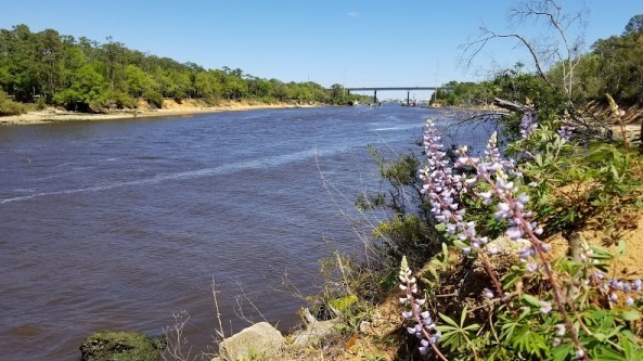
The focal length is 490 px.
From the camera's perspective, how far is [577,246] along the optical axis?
3.02 meters

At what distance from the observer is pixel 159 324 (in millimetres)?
9379

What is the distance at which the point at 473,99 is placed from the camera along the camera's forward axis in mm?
8581

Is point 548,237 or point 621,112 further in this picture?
point 548,237

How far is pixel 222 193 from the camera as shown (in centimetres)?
1998

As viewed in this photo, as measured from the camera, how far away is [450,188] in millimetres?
4236

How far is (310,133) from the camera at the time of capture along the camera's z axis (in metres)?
45.6

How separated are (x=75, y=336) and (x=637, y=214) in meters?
9.03

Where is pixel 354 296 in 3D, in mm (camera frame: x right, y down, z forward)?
(399, 1423, 6020)

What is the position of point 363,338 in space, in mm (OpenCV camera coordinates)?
(412, 1542, 4782)

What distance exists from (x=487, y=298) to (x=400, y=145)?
23.8 m

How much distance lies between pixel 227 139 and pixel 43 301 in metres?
32.4

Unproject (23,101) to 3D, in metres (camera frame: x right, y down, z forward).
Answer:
(-46.99, -12.47, 77.32)

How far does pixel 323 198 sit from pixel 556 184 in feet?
45.4

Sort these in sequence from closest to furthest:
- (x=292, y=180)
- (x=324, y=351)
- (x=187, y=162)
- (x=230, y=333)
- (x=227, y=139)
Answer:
(x=324, y=351), (x=230, y=333), (x=292, y=180), (x=187, y=162), (x=227, y=139)

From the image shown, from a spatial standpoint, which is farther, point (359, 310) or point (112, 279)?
point (112, 279)

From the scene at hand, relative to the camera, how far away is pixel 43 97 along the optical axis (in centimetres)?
7626

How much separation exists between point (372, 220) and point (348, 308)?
6739 mm

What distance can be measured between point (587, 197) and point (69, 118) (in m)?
73.5

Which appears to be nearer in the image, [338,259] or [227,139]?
[338,259]

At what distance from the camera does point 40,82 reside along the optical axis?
7601 centimetres

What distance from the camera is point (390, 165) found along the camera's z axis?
8.28m

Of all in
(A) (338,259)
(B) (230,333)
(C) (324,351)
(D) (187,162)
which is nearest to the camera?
(C) (324,351)
